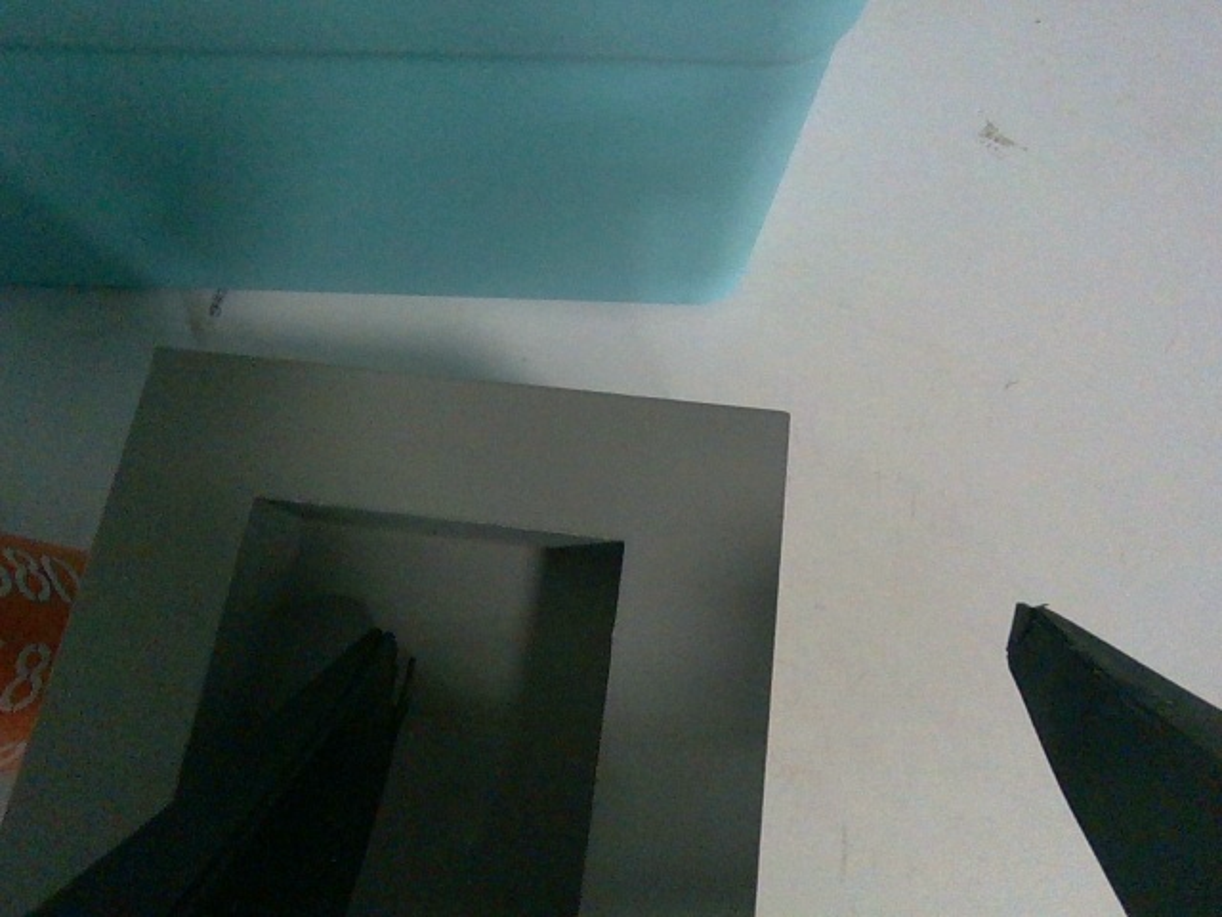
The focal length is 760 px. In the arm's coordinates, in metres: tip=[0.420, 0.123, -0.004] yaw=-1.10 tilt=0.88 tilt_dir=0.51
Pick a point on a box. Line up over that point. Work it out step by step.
Box: pixel (485, 148)
Where the gripper would land: (671, 638)
Error right in the image ≈ -0.031 m
Error up in the image ≈ 0.084 m
Image right, in the arm's axes = (cos(yaw), sin(yaw)) = (cos(-1.10), sin(-1.10)) = (0.454, -0.891)
Image up, in the arm's axes = (-sin(yaw), cos(yaw)) = (0.891, 0.454)
Move = error right * image right + error up * image up = -0.031 * (0.454, -0.891) + 0.084 * (0.891, 0.454) = (0.061, 0.066) m
New position = tip + move = (0.420, 0.123) + (0.061, 0.066) = (0.481, 0.189) m
Distance to move = sqrt(0.061^2 + 0.066^2) = 0.090 m
Already lined up (within 0.02 m)? 0.090 >= 0.02, so no
